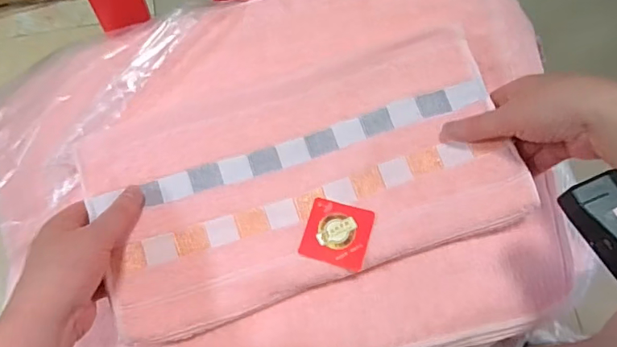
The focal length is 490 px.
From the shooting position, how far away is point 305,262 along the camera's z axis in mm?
373

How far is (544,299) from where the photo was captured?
411 mm

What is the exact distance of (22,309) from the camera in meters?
0.285

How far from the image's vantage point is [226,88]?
41.9cm

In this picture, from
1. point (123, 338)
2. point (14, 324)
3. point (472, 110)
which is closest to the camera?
point (14, 324)

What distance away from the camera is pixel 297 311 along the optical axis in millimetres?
383

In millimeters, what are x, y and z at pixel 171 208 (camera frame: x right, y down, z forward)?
(-108, 28, 381)

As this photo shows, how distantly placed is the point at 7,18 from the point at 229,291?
865mm

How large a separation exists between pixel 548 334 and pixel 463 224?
0.332 meters

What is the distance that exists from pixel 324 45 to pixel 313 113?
0.066 metres

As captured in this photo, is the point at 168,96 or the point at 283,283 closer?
the point at 283,283

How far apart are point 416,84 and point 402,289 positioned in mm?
170

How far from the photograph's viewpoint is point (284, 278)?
0.369 metres

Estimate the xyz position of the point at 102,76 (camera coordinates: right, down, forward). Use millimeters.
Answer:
(-178, -84, 420)

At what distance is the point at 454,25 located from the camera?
1.336 ft

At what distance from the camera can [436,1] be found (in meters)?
0.431

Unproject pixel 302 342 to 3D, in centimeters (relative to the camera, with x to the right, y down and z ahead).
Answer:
(-0.5, 13.3, 37.9)

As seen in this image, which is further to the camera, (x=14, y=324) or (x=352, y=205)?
(x=352, y=205)

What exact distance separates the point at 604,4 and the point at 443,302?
2.563 ft

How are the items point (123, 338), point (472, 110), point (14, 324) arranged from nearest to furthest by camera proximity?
point (14, 324), point (123, 338), point (472, 110)

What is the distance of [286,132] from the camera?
406 millimetres

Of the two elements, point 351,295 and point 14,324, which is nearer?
point 14,324

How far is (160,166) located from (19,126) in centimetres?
13.1
